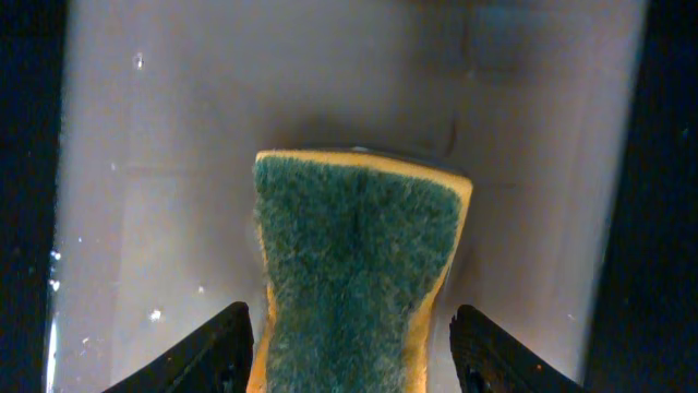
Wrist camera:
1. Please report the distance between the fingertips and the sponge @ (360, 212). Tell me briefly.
Close to 33 mm.
